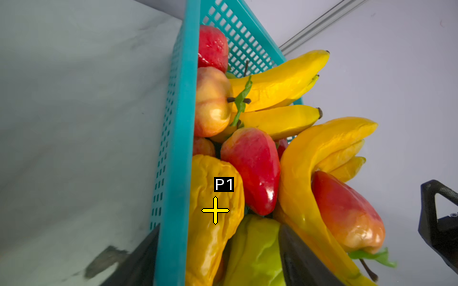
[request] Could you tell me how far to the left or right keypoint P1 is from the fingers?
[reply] Roughly 0.5 cm left for keypoint P1.
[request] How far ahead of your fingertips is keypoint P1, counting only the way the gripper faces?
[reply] Around 1.1 cm to go.
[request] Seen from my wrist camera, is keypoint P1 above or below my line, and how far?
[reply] Looks like 0.6 cm up.
